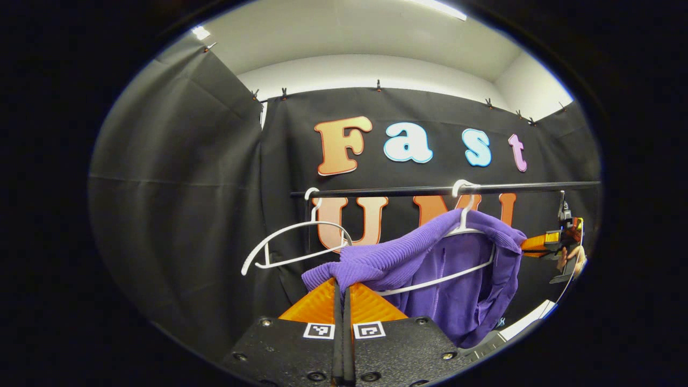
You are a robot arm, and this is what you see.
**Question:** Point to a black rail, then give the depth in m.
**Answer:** (408, 190), 0.292 m

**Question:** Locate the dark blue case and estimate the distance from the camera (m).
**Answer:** Dark blue case not found.

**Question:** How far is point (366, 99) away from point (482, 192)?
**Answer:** Approx. 0.834 m.

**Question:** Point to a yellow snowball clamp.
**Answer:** No yellow snowball clamp in view.

